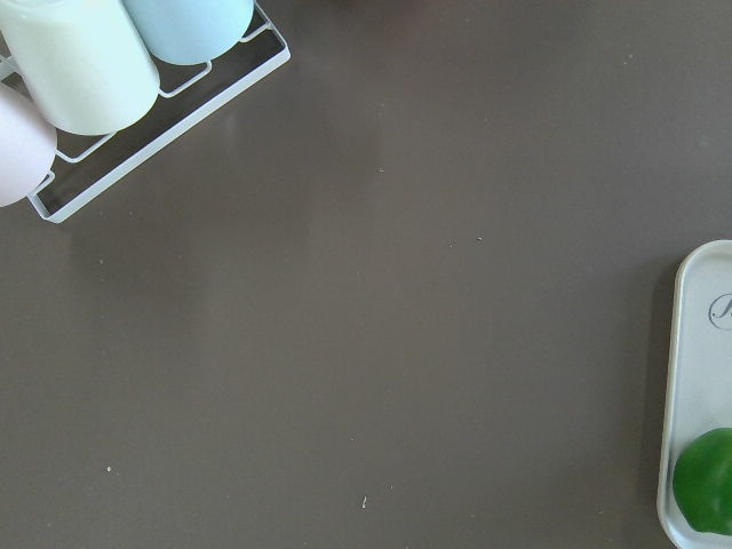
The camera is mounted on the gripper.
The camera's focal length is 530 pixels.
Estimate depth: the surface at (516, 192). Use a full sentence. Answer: Relative to the camera, the surface at (516, 192) sits at a depth of 39.8 cm.
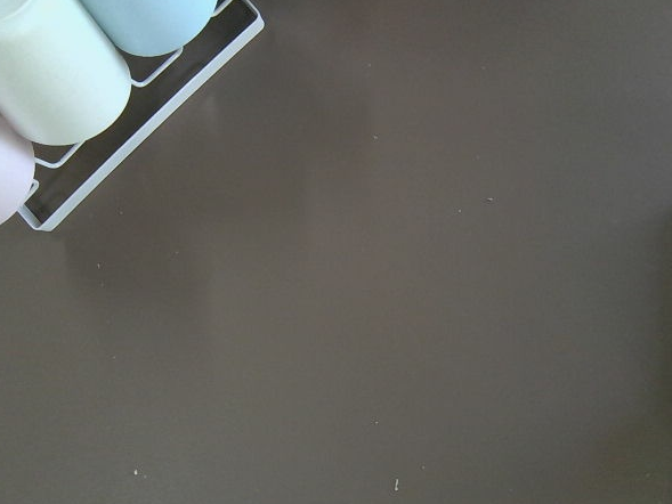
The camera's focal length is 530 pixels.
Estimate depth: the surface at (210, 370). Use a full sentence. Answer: Relative to the camera, the surface at (210, 370) sits at a depth of 37.9 cm.
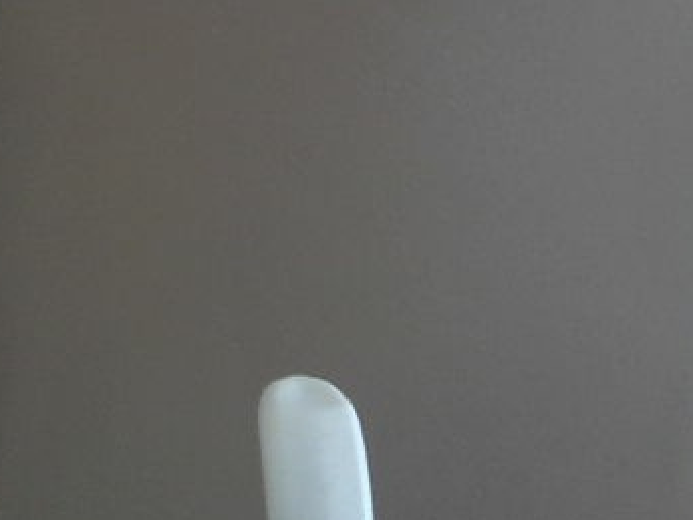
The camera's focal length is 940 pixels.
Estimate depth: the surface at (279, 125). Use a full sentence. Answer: Relative to the camera, the surface at (279, 125) sits at a depth of 33.0 cm.
